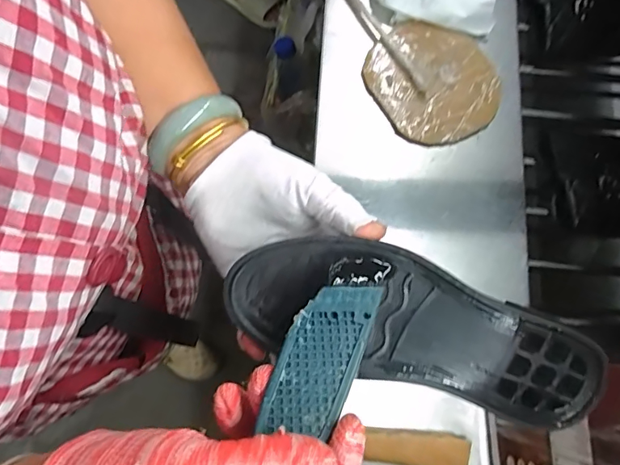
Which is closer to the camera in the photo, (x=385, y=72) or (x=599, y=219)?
(x=385, y=72)

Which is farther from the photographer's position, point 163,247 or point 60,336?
point 163,247

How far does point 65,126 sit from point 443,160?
434 millimetres

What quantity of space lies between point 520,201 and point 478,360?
0.363 metres

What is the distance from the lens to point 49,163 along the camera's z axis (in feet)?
0.683

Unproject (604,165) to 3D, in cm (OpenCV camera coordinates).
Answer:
(37.4, -8.5, 59.7)

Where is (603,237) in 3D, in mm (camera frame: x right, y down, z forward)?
(402, 7, 643)

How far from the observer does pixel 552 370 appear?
0.843ft

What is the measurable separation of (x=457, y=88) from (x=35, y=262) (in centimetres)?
48.9

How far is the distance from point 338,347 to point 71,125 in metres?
0.160

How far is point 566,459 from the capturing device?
0.361 m

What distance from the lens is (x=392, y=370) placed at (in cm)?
26.0

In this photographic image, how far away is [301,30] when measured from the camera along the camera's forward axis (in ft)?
3.215

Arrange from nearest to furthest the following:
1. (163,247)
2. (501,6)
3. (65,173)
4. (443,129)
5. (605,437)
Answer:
1. (65,173)
2. (605,437)
3. (163,247)
4. (443,129)
5. (501,6)

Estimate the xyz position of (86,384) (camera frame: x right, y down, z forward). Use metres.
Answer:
(-0.179, 0.122, 0.377)

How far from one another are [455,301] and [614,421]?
17.4 centimetres

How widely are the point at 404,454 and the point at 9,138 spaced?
416 millimetres

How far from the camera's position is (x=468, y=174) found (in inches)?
22.09

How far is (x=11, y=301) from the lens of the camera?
0.676 feet

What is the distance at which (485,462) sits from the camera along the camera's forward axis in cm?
47.4

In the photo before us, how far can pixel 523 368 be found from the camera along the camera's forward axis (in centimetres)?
25.7

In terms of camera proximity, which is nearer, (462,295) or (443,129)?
(462,295)

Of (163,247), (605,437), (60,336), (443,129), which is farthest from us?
(443,129)
